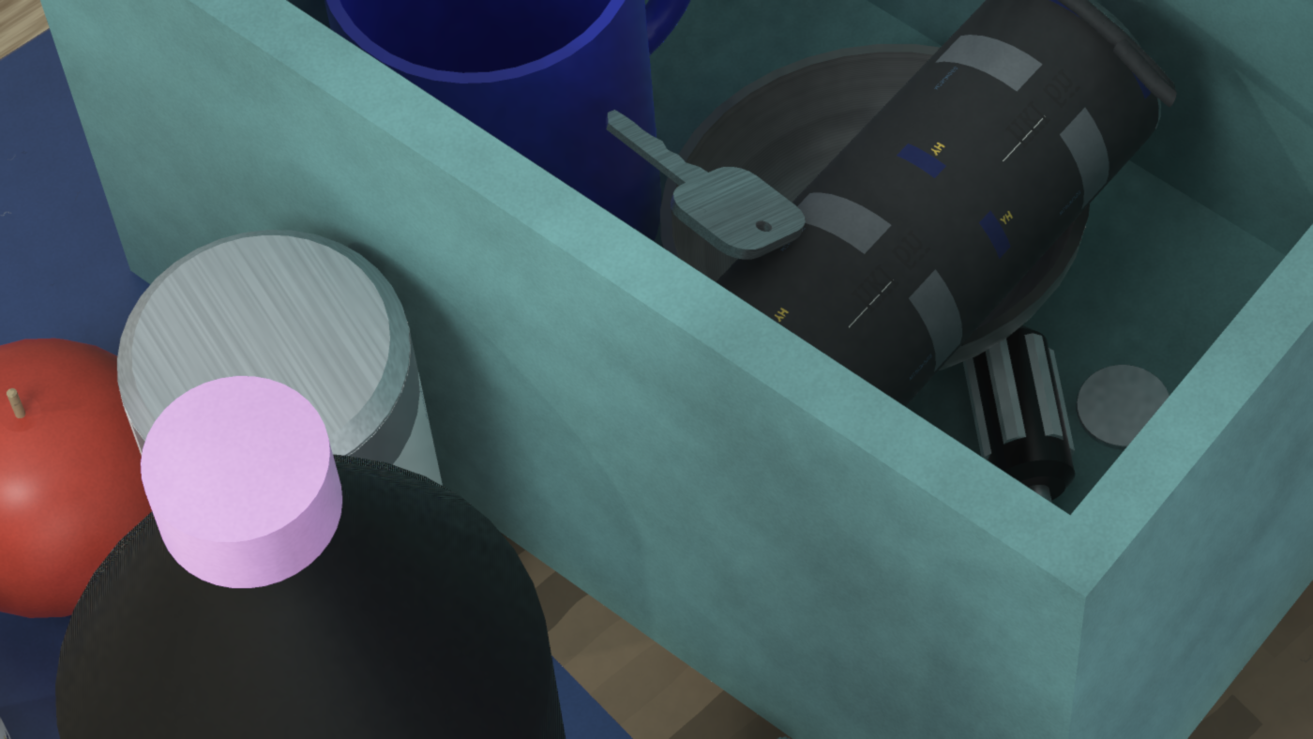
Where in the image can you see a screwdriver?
[1022,412]

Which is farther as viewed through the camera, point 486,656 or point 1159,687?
point 1159,687

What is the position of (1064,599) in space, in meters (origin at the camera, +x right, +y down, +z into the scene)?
(0.081, 0.046, 0.704)

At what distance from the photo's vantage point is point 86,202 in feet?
3.151

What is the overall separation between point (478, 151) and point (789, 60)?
0.227 meters

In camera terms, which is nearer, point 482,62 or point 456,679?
point 456,679

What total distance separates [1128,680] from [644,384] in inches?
4.87

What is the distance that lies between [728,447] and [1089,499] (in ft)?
0.295

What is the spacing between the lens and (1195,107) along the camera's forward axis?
906 mm

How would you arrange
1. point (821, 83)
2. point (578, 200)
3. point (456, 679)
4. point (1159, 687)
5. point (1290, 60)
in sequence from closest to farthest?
point (456, 679) → point (578, 200) → point (1159, 687) → point (1290, 60) → point (821, 83)

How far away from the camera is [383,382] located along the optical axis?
0.786m

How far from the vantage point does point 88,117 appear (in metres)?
0.881

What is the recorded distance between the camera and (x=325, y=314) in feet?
2.607

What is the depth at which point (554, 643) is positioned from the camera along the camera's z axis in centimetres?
88.6

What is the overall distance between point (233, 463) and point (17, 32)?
48.72 inches

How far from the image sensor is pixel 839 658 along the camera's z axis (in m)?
0.810

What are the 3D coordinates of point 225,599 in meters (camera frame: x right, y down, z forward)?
(-0.069, 0.037, 0.570)

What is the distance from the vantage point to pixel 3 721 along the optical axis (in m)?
0.883

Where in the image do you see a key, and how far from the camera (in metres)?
[717,198], 0.828 metres
